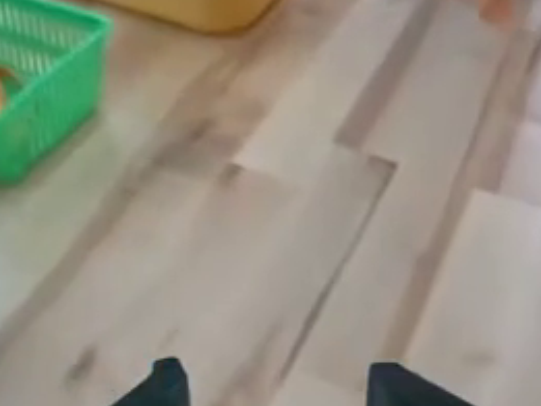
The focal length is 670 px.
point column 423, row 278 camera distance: 34.0 centimeters
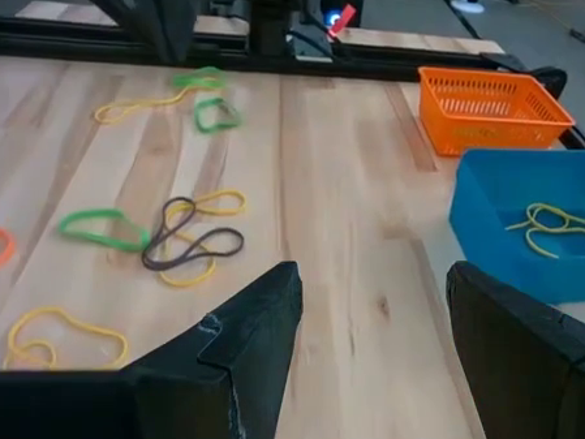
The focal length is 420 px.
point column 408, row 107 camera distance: 52.8 centimeters
